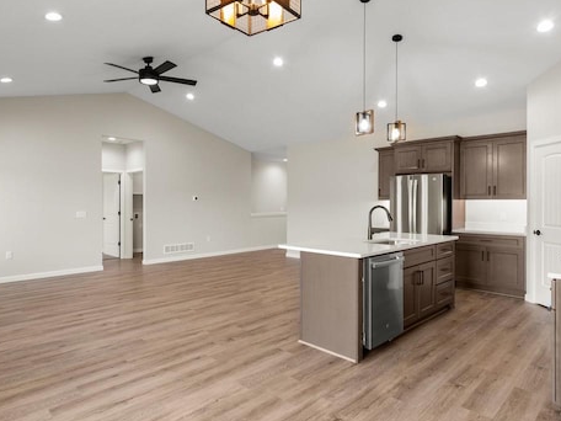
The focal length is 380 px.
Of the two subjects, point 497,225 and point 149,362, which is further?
point 497,225

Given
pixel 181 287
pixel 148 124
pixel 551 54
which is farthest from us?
pixel 148 124

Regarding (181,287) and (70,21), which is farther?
(181,287)

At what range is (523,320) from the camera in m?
4.42

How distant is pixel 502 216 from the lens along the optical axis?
20.0 ft

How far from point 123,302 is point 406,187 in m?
4.57

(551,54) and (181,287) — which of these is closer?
(551,54)

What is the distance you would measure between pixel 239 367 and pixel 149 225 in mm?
5620

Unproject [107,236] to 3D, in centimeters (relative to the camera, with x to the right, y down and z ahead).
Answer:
(-434, 66, 942)

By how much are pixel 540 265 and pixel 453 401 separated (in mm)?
3254

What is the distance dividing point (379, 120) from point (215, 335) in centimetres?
486

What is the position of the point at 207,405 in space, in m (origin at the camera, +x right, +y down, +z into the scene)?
(-0.49, 1.28, 2.54)

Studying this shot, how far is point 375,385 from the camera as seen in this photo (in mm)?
2852

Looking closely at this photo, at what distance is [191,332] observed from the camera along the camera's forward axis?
154 inches

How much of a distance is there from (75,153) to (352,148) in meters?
5.40

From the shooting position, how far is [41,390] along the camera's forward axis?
2.70 meters

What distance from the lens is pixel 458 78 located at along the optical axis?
5371mm

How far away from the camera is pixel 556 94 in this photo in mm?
4737

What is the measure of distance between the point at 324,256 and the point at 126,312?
268 centimetres

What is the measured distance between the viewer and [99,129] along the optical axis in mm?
7228

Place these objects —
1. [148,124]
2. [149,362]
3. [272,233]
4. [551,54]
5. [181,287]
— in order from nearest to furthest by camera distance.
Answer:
[149,362], [551,54], [181,287], [148,124], [272,233]

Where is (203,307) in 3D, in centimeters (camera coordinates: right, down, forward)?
(-98, 122, 486)

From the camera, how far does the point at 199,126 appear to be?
8.86m
